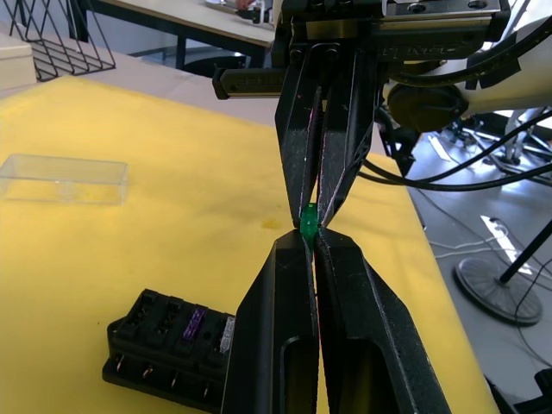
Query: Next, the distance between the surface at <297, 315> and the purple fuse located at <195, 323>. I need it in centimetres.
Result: 13.2 cm or so.
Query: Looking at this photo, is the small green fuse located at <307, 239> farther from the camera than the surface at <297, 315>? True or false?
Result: True
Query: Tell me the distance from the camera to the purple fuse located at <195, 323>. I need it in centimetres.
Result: It's 17.9 cm away.
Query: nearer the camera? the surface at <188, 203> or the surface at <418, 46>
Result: The surface at <418, 46> is nearer.
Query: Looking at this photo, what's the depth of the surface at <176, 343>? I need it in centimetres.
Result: Around 17.3 cm.
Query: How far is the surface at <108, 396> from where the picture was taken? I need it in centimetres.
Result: The surface at <108, 396> sits about 17.3 cm away.
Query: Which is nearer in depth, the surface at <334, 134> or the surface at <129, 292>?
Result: Should be the surface at <334, 134>.
